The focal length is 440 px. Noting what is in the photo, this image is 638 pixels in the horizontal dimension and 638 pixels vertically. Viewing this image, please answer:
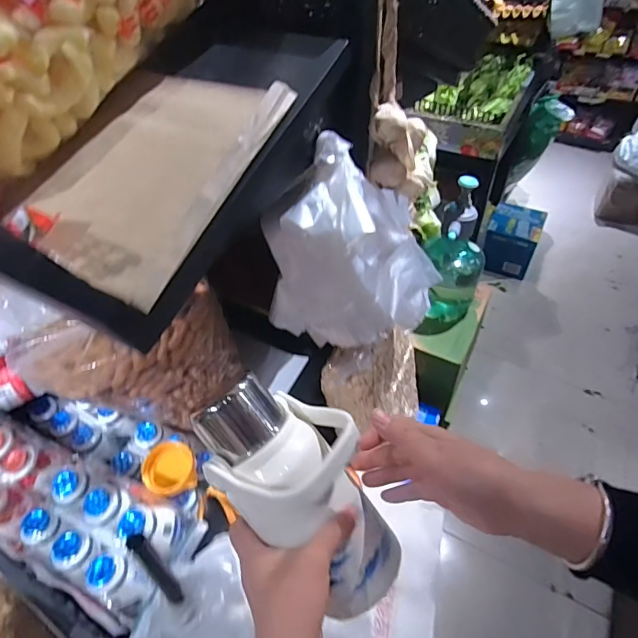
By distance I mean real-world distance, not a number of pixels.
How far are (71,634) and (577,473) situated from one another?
1.63 metres

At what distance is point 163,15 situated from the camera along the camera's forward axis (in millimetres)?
465

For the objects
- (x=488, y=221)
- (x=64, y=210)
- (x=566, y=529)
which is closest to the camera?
(x=566, y=529)

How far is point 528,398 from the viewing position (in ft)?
5.89

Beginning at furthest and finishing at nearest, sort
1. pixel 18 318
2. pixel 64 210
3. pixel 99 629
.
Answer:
pixel 18 318 > pixel 99 629 > pixel 64 210

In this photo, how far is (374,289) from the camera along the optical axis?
2.113 feet

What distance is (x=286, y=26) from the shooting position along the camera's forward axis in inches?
26.34

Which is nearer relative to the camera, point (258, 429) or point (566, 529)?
point (566, 529)

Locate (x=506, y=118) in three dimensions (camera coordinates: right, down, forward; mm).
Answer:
(741, -793, 1754)

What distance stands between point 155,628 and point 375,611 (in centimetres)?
33.1

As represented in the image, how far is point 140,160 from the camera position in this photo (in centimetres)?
44.3

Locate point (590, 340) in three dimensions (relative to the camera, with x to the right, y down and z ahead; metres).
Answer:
(1.203, 0.096, 1.965)

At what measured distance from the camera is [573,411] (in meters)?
1.71

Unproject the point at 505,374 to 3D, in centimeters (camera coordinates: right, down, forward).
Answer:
(79.3, 23.5, 188.3)

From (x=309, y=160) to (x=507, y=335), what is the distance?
168.4cm

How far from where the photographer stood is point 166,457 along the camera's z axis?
0.65 m

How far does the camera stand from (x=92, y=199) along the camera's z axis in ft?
1.42

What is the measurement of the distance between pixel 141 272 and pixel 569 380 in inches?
73.16

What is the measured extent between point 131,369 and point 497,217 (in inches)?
83.58

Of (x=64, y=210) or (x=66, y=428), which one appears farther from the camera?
(x=66, y=428)

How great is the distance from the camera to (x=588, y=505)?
0.31m

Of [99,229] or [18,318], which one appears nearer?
[99,229]

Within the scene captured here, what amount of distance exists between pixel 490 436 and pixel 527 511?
156.9 centimetres
